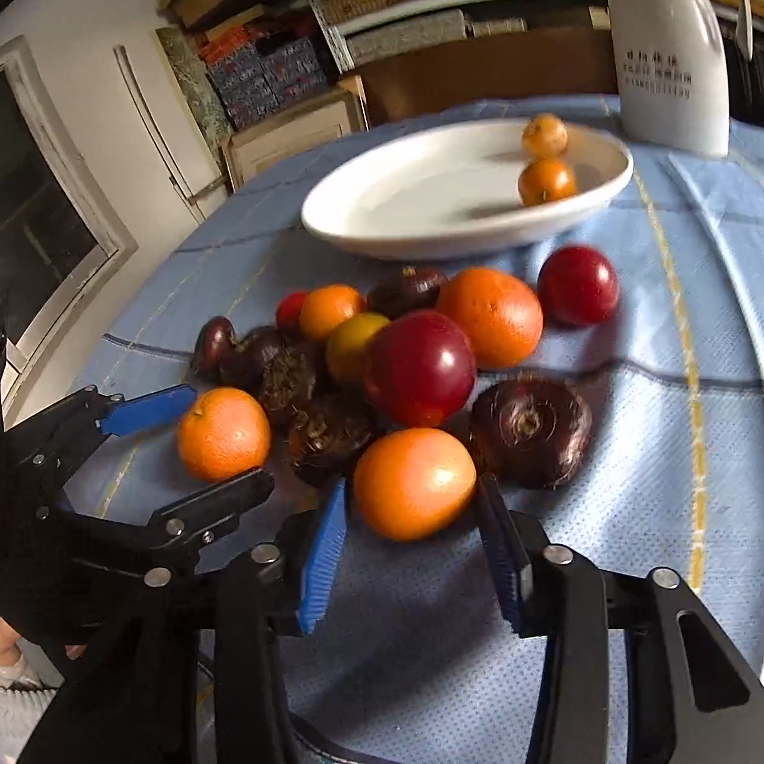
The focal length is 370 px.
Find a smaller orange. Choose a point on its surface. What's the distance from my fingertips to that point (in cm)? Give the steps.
Where the fingertips would meet: pixel (416, 492), depth: about 12.9 cm
Smaller orange: pixel (414, 483), depth: about 10.7 cm
Ahead = object depth - fingertip depth = 10.7 - 12.9 = -2.2 cm
Right of the fingertips: about -0.1 cm
Down from the fingertips: about -0.9 cm
Straight-line distance = sqrt(ahead^2 + right^2 + down^2) = sqrt((-2.2)^2 + (-0.1)^2 + (-0.9)^2) = 2.4 cm
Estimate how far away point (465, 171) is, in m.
0.294
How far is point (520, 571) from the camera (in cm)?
7.0
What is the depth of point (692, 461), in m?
0.108
